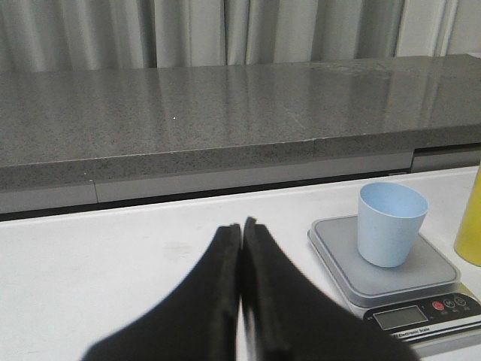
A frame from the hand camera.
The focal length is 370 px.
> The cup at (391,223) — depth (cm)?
40.5
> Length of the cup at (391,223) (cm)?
10.1
